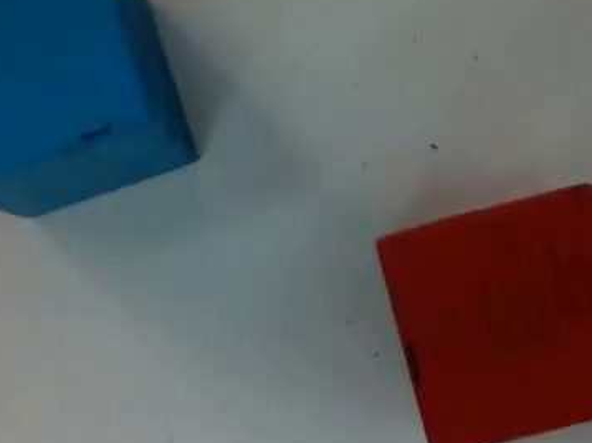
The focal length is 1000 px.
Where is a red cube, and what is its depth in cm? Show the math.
Location: (521, 333)
Endpoints: (490, 209), (547, 430)
Size in pixels = sqrt((547 - 490)^2 + (430 - 209)^2) = 228 px
True size ≈ 4.8 cm
Depth = focal length * true size / size in pixels = 1000 * 4.8 / 228 = 21.1 cm
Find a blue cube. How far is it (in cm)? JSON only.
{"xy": [40, 71], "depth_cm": 22.5}
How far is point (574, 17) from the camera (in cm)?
26.5
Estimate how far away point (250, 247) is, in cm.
26.7
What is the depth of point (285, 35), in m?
0.270
